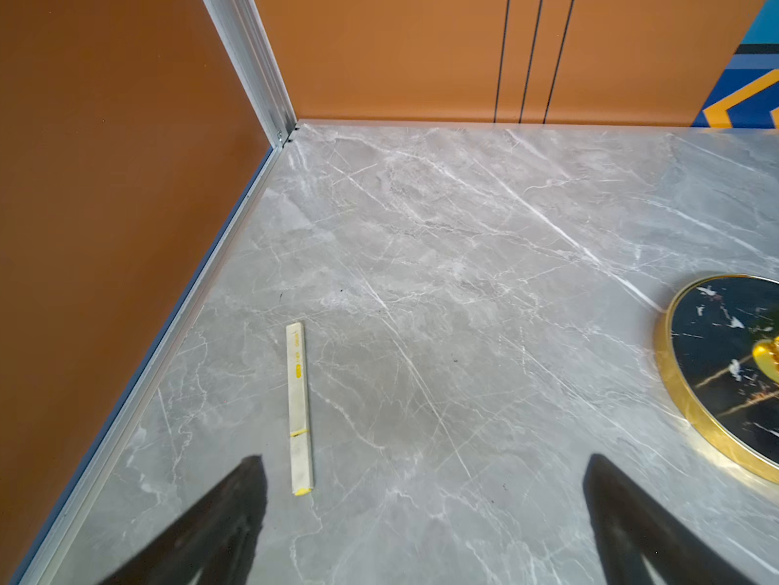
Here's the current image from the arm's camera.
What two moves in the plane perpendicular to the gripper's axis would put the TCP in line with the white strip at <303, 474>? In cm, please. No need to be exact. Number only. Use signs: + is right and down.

-9, 13

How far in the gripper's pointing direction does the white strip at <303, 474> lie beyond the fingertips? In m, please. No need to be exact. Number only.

0.09

